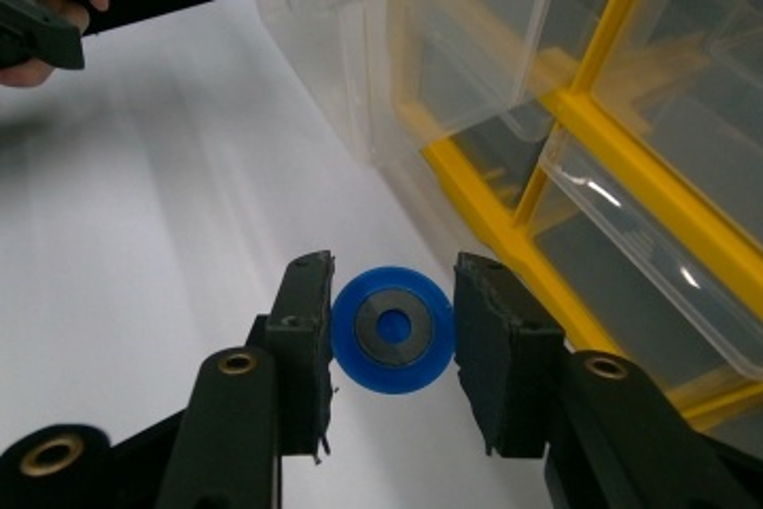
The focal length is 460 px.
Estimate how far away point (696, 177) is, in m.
0.155
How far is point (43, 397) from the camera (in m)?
0.255
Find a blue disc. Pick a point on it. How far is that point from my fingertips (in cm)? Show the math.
Where the fingertips would meet: at (383, 281), depth ≈ 11.2 cm
Blue disc: at (393, 312), depth ≈ 8.8 cm
Forward = object depth - fingertip depth = 8.8 - 11.2 = -2.4 cm
Right of the fingertips ≈ 0.0 cm
Down from the fingertips ≈ 0.5 cm
Straight-line distance = √(forward² + right² + down²) = √((-2.4)² + 0.0² + 0.5²) = 2.5 cm
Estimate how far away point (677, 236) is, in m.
0.164
